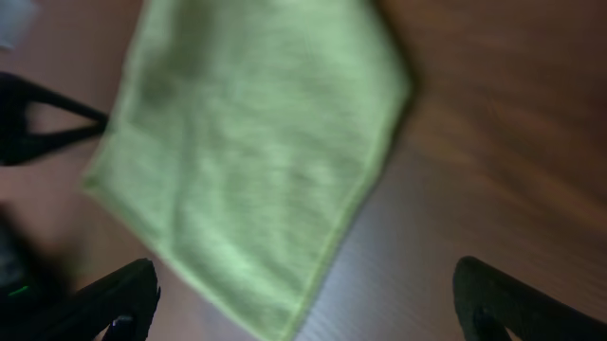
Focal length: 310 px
Operator: How much larger is the depth of the surface at 376,288 than that of the surface at 520,126 (millimetres)? Roughly is fine. Answer in a sentence.
Robot: Compared with the surface at 520,126, the surface at 376,288 is farther from the lens by 38 millimetres.
Operator: I want the one farther from the camera, the surface at 119,215 or the surface at 305,116. Answer in a sentence.
Robot: Given the surface at 119,215 and the surface at 305,116, the farther one from the lens is the surface at 119,215.
Operator: The surface at 326,86 and the surface at 165,168: which of them is farther from the lens? Answer in a sentence.
Robot: Of the surface at 326,86 and the surface at 165,168, the more distant from the viewpoint is the surface at 165,168.
Operator: From the camera, how far is the surface at 147,32 (millimetres)? Roughly is fine. Answer in a sentence.
Robot: Seen from the camera, the surface at 147,32 lies at a depth of 340 millimetres.
Operator: How far is the surface at 326,86 located from the surface at 520,126 (millimetres)? Roughly is fine. Answer in a sentence.
Robot: As the crow flies, the surface at 326,86 to the surface at 520,126 is 128 millimetres.
